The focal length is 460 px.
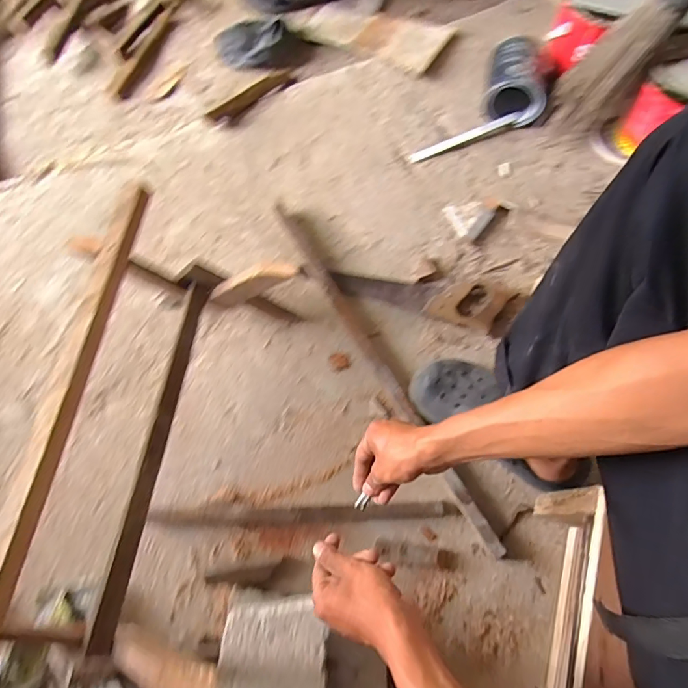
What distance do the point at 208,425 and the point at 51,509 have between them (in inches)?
10.43

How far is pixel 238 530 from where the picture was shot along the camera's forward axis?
2.255 ft

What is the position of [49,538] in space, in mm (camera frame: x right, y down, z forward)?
(-446, 295, 694)

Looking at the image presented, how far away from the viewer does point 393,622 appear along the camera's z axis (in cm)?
39.8

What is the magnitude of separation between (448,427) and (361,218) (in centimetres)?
55.2

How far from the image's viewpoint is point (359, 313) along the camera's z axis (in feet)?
2.606

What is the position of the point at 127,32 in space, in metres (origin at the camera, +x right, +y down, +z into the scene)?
(-0.522, -0.751, 1.103)

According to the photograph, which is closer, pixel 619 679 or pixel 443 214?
pixel 619 679

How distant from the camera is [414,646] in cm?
38.1

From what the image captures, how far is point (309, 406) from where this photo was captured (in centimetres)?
75.8

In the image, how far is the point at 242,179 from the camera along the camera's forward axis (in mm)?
922

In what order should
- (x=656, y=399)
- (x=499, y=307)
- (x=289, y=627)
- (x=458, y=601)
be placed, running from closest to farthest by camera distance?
(x=656, y=399) < (x=289, y=627) < (x=458, y=601) < (x=499, y=307)

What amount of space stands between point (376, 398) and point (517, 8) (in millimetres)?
1050

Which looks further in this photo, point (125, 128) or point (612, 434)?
point (125, 128)

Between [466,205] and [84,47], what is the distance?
0.992 meters

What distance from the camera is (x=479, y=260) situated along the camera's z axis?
32.74 inches

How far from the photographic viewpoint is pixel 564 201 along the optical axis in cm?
88.2

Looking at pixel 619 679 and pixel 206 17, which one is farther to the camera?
pixel 206 17

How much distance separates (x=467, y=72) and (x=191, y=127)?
0.626m

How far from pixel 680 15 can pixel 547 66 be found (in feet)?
0.781

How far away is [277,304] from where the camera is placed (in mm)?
804

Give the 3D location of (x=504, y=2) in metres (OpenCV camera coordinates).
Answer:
(0.394, -0.838, 1.125)

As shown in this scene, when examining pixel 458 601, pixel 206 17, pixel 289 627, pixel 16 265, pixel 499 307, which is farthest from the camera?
pixel 206 17
